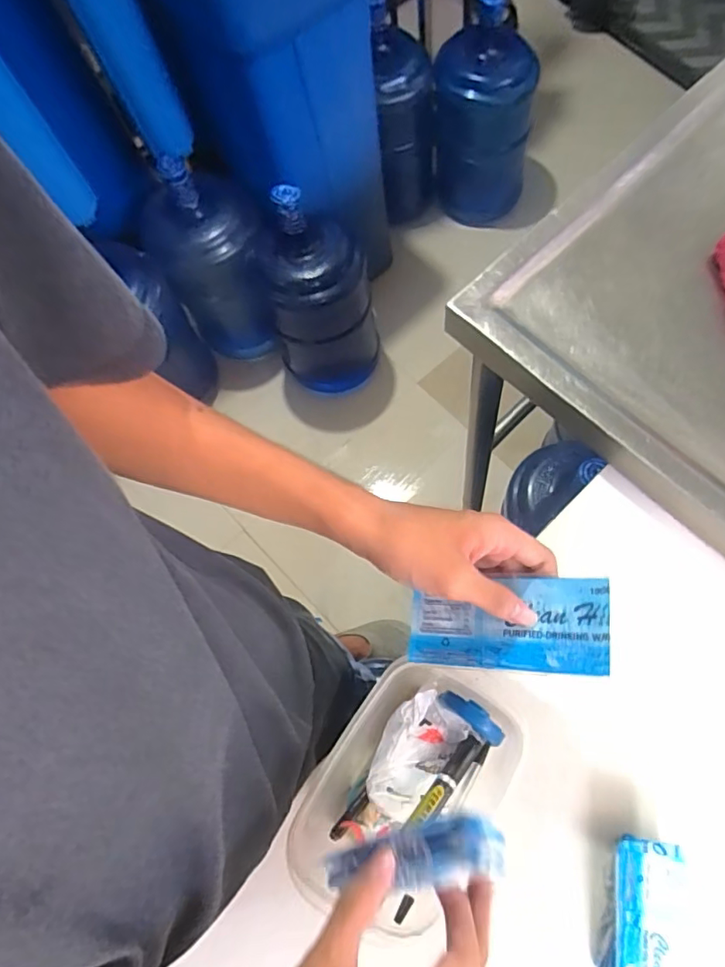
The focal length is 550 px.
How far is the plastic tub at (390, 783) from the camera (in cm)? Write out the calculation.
Edge pixels: (452, 673), (319, 906)
True size ≈ 19.6 cm
Size in pixels = √((452 − 319)² + (906 − 673)²) = 268 px
Distance = focal length × true size ÷ size in pixels = 550 × 19.6 ÷ 268 = 40.2 cm
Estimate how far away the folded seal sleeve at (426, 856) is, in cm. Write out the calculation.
Edge pixels: (327, 876), (504, 839)
True size ≈ 9.4 cm
Size in pixels = √((504 − 327)² + (876 − 839)²) = 181 px
Distance = focal length × true size ÷ size in pixels = 550 × 9.4 ÷ 181 = 28.6 cm
